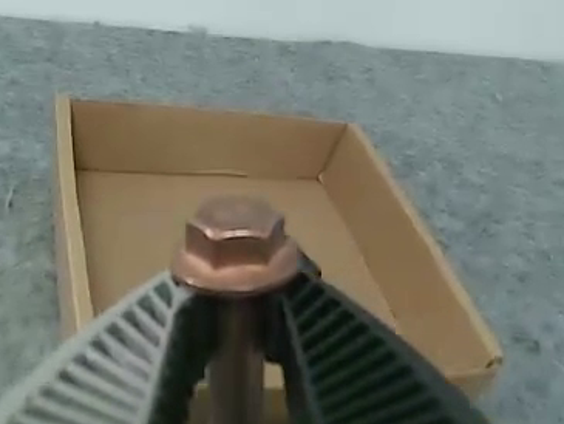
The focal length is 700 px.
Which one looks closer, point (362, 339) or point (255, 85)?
point (362, 339)

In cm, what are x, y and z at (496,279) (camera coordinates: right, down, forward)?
(11.3, 3.5, 37.0)

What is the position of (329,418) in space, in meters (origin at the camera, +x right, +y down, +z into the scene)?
(0.006, 0.026, 0.090)

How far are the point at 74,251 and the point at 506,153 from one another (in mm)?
333

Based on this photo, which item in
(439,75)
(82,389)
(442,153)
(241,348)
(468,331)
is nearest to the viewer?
(82,389)

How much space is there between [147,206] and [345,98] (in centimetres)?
19.8

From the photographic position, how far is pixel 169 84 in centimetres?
43.0

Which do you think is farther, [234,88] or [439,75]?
[439,75]

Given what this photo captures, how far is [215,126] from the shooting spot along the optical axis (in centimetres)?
35.0

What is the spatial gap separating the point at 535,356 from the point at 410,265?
0.08 metres

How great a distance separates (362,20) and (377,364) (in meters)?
0.48

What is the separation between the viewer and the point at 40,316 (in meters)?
0.27

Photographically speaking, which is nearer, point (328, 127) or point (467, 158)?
point (328, 127)

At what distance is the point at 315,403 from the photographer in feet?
0.30

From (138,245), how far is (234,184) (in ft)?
0.24

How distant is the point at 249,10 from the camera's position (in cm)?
50.2

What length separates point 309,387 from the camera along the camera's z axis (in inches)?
3.75

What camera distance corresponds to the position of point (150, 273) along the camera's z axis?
0.991ft

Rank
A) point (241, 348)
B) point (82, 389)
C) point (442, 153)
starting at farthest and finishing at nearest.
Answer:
point (442, 153) → point (241, 348) → point (82, 389)

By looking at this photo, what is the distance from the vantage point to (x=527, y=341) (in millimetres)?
339

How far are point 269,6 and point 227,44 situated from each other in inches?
1.73

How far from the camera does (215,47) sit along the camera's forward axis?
48.5 centimetres

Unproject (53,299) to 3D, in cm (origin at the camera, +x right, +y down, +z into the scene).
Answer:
(-9.0, 3.4, 28.0)
